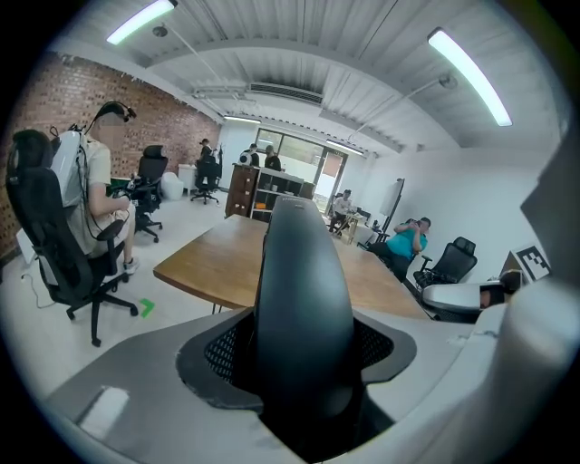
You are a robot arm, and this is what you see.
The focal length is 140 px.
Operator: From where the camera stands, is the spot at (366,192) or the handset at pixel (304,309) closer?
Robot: handset at pixel (304,309)
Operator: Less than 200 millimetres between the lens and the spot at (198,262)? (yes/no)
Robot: No
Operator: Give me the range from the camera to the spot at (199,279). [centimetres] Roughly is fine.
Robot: 28
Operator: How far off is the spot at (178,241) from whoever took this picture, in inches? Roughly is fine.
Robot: 51
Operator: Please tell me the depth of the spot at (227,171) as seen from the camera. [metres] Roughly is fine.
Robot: 4.04
